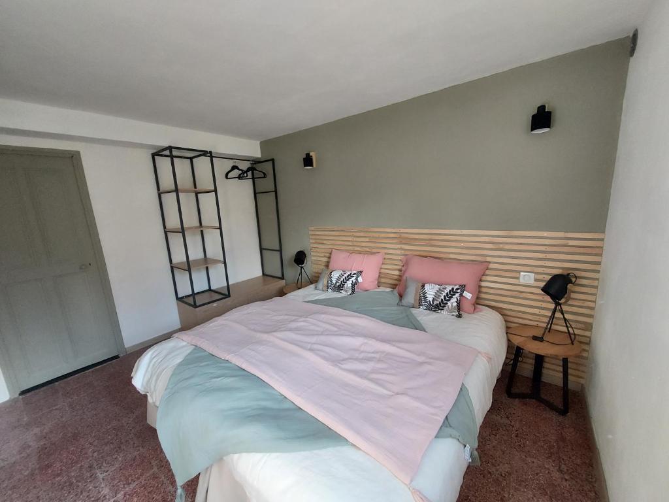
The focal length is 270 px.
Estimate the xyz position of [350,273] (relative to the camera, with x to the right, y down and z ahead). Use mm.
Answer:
(166, 234, 2752)

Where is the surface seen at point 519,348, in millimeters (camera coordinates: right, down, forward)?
(1365, 720, 1954)

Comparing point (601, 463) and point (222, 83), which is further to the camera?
point (222, 83)

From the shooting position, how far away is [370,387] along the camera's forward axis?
1.28 meters

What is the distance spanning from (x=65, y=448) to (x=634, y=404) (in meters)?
3.19

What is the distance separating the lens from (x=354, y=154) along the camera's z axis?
288 cm

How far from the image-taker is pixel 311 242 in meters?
3.49

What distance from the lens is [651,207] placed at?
1.12 meters

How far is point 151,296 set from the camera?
312 cm

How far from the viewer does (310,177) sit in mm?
3303

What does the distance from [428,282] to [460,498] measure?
1392 mm

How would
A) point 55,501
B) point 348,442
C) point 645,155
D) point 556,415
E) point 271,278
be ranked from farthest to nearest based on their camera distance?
point 271,278 > point 556,415 > point 55,501 > point 645,155 > point 348,442

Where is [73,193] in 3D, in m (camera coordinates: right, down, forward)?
(-2.49, -0.55, 2.53)

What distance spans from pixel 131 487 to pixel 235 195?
10.1ft

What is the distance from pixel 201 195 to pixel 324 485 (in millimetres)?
3360

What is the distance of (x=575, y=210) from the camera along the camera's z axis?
73.5 inches

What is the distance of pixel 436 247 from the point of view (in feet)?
8.16

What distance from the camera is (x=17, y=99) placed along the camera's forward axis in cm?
200

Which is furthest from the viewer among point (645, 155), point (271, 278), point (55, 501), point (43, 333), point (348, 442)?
point (271, 278)

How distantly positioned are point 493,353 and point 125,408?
278 cm

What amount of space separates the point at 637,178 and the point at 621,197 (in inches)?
10.6

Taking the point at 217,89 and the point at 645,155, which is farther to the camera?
the point at 217,89

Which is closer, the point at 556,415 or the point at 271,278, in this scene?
the point at 556,415
